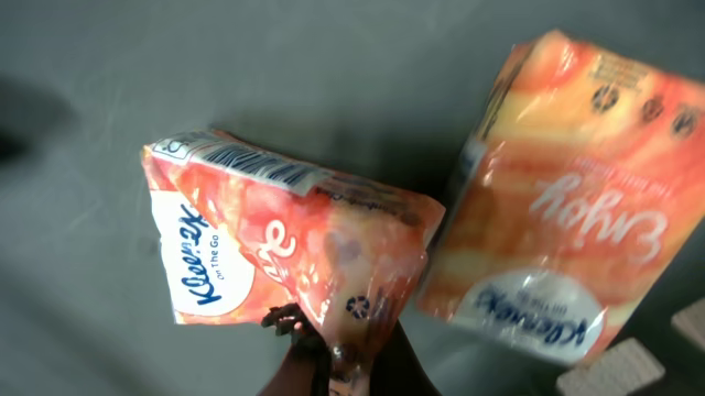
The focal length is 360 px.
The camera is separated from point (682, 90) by 0.071 m.
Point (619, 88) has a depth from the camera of 0.071 m.
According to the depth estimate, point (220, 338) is 0.134 m from the camera.
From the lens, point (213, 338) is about 0.134 m away.
